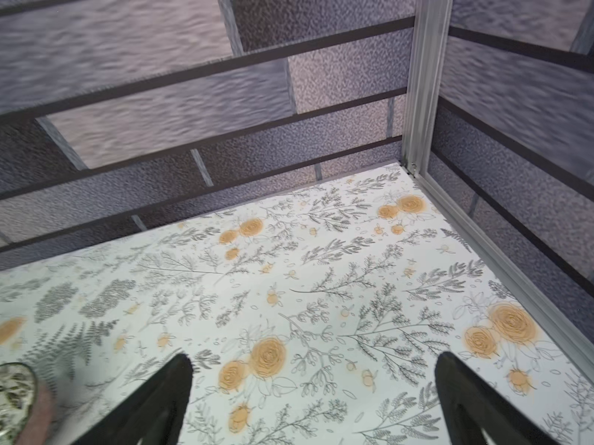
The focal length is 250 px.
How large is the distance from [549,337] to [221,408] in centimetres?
32.8

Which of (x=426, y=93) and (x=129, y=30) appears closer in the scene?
(x=129, y=30)

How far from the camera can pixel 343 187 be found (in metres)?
0.441

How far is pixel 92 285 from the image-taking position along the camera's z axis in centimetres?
38.0

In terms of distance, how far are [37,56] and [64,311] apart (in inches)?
12.25

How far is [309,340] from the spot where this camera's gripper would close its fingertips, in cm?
19.0

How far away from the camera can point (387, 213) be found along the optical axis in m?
0.380

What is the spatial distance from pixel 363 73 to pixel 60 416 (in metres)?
0.568

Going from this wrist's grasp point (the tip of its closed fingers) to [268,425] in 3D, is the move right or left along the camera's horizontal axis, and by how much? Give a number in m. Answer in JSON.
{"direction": "left", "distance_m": 0.031}

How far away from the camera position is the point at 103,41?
0.341 metres

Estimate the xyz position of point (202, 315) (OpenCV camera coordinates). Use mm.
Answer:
(-115, 107, 315)

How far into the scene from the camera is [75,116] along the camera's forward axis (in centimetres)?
38.5

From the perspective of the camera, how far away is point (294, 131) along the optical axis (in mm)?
458

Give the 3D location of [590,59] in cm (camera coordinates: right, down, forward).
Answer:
(26.1, -13.6, 20.7)

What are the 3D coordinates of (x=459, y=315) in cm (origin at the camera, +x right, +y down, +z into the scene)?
(17.6, 9.4, 26.0)

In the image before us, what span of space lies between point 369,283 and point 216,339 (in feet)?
0.629

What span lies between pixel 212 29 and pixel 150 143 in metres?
0.192

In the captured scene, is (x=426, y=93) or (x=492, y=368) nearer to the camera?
(x=492, y=368)

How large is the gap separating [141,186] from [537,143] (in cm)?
58.4

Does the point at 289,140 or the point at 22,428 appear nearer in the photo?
the point at 22,428

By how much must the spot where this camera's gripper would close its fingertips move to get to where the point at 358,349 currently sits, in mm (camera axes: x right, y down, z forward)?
(59, 72, 162)

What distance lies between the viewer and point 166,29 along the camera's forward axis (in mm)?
343

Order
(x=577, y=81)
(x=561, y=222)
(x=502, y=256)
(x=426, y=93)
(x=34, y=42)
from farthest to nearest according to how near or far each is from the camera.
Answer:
1. (x=426, y=93)
2. (x=34, y=42)
3. (x=502, y=256)
4. (x=561, y=222)
5. (x=577, y=81)

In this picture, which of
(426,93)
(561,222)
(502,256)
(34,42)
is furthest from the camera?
(426,93)

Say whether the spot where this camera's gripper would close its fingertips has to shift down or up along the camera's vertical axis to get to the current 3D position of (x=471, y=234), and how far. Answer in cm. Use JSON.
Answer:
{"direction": "up", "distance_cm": 3.6}

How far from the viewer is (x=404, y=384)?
0.748 feet

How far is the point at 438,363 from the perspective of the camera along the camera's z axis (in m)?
0.091
